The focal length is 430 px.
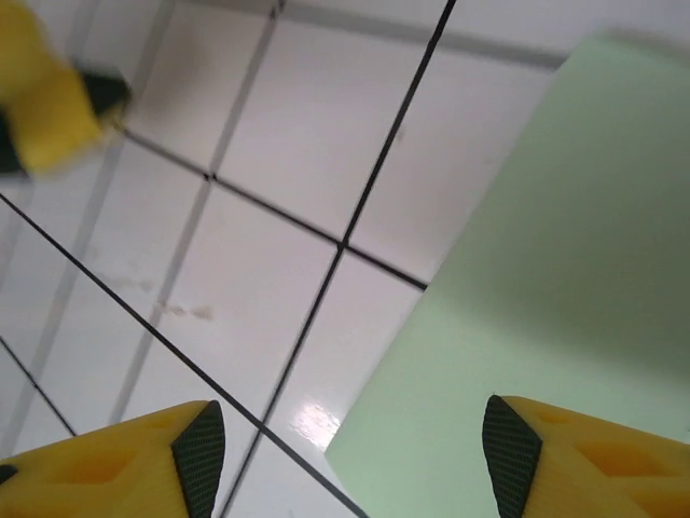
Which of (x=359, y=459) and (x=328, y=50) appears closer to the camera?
(x=359, y=459)

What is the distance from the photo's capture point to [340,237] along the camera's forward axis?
20.1cm

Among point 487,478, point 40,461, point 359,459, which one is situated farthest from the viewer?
point 359,459

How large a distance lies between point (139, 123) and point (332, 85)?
0.152m

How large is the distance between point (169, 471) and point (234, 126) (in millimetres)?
209

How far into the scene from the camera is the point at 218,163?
0.246 metres

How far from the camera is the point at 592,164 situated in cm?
15.3

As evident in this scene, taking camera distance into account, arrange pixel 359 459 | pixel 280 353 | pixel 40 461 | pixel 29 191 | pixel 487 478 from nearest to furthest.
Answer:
pixel 40 461, pixel 487 478, pixel 359 459, pixel 280 353, pixel 29 191

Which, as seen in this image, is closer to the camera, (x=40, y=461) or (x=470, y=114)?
(x=40, y=461)

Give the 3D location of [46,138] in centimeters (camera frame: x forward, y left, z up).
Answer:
(20.1, 14.2, 6.0)

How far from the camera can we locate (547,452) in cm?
6.6

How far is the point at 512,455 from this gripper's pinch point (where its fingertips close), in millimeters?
33

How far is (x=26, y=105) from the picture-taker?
19.6 centimetres

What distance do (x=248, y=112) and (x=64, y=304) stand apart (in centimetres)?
20.5

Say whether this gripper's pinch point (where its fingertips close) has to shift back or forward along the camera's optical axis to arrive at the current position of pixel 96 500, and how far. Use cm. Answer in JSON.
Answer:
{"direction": "back", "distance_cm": 3.6}

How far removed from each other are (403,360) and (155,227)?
7.10 inches

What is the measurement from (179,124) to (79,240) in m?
0.122

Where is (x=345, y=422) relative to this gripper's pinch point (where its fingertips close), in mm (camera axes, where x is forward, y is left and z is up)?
(98, 2, -37)

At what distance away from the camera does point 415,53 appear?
0.191 meters

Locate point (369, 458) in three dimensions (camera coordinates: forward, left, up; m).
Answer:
(0.184, -0.011, -0.084)

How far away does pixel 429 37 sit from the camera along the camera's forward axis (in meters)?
0.188

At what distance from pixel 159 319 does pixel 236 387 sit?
0.239 feet

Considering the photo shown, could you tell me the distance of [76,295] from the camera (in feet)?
0.998

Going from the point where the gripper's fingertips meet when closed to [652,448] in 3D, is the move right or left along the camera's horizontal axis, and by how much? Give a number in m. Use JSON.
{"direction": "right", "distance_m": 0.046}

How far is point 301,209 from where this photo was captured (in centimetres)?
21.4

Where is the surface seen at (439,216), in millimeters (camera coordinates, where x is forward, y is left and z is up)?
(179, -40, 20)

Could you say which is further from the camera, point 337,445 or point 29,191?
point 29,191
